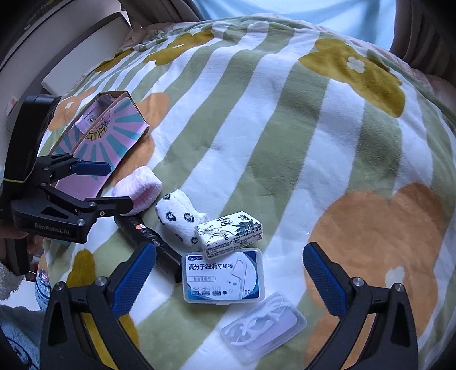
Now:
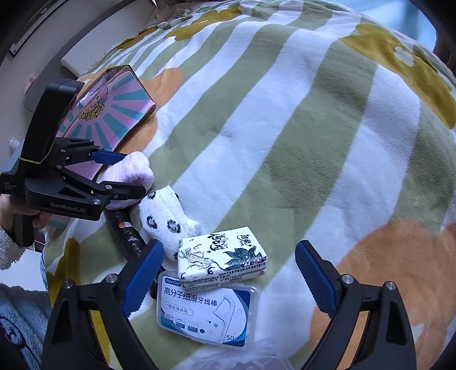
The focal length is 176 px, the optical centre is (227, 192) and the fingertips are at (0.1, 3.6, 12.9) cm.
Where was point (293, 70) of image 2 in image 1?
[262, 92]
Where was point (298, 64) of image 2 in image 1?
[266, 87]
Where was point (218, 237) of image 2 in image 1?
[224, 219]
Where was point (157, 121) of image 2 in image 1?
[153, 140]
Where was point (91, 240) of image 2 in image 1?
[104, 247]
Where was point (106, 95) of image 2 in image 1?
[109, 118]
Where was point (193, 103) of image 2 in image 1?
[184, 124]
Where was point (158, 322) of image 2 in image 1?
[185, 297]
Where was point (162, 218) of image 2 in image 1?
[179, 212]
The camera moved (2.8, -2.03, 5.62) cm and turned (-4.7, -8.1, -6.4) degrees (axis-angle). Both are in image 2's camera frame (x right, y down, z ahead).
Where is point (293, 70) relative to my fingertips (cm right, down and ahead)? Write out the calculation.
Same point in image 1: (262, 92)
Lens distortion: too large to triangulate
Depth by eye ≈ 17.2 cm
Right of the camera ≈ 8.3 cm
Down from the camera ≈ -15.6 cm
Offset = (right, down, depth) − fingertips = (8.3, -15.6, 17.2) − (0.1, 3.6, 12.9) = (8.2, -19.2, 4.3) cm
Between the fingers? no
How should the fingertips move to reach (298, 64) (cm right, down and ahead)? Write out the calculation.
Same point in image 1: (266, 87)
Lens distortion: too large to triangulate
Depth by eye ≈ 16.9 cm
Right of the camera ≈ 9.3 cm
Down from the camera ≈ -16.7 cm
Offset = (right, down, depth) − fingertips = (9.3, -16.7, 16.9) − (0.1, 3.6, 12.9) = (9.2, -20.3, 4.0) cm
Between the fingers? no
